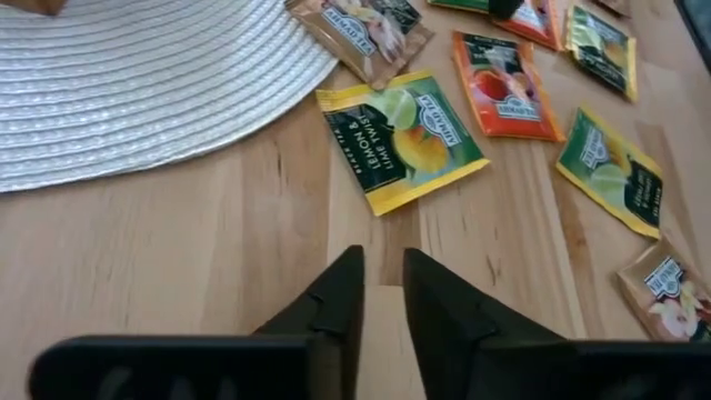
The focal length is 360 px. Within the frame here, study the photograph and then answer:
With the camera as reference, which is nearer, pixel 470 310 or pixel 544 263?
pixel 470 310

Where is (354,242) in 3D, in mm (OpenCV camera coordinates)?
(-1, 17, 155)

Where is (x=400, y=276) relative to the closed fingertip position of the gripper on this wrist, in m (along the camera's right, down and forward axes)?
(0.008, 0.013, 0.047)

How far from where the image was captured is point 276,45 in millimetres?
178

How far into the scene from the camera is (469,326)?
6.3cm

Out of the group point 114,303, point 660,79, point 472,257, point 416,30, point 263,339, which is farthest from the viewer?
point 660,79

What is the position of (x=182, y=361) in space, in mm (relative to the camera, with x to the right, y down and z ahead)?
(-17, 15, 35)

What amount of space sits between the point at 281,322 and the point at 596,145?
238 millimetres

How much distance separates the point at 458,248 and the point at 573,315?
0.07 m

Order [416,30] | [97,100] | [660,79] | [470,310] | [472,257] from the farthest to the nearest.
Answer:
[660,79], [416,30], [472,257], [97,100], [470,310]

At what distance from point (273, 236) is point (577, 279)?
15.7 centimetres

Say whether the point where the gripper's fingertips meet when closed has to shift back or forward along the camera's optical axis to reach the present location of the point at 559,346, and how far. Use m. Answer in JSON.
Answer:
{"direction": "back", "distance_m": 0.070}

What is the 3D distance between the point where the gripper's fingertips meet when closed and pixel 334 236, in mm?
48

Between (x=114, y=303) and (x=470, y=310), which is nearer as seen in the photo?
(x=470, y=310)

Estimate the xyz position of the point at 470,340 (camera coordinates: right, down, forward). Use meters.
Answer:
(0.019, 0.023, 0.061)

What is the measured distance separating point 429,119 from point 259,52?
0.09 metres

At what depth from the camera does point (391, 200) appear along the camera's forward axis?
165mm

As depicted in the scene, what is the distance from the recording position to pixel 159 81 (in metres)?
0.15

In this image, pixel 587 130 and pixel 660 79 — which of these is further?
pixel 660 79

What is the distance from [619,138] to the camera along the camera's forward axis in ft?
0.79

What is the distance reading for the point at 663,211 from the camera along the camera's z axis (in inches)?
9.10

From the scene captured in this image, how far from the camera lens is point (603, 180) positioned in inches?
8.55

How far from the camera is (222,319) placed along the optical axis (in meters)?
0.13

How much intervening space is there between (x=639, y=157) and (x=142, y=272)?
29.3 centimetres

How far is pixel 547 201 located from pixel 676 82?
0.722 ft

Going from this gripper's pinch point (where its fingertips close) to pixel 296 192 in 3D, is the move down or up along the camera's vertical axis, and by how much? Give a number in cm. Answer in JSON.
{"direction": "up", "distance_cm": 2.3}

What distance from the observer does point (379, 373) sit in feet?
0.45
